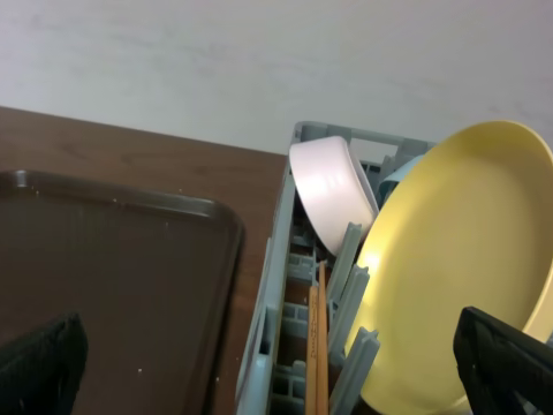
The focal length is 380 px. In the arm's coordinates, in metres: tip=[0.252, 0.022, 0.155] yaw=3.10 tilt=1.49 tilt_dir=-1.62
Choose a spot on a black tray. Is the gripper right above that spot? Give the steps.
Black tray: pixel (33, 247)
Going straight down, the gripper lands: below the picture
Offset right in the picture ~ -0.200 m
Offset up in the picture ~ 0.216 m
Picture right, in the arm's axes = (cos(yaw), sin(yaw)) = (cos(3.10), sin(3.10)) = (-0.999, 0.042)
Picture up, in the arm's axes = (-sin(yaw), cos(yaw)) = (-0.042, -0.999)
Move = offset right * picture right + offset up * picture up = -0.200 * (-0.999, 0.042) + 0.216 * (-0.042, -0.999) = (0.191, -0.224) m
Goal = tip + move = (0.252, 0.022) + (0.191, -0.224) = (0.443, -0.202) m
Distance to move = sqrt(0.191**2 + (-0.224)**2) = 0.294 m
Lined up (within 0.02 m)? 0.294 >= 0.02, so no
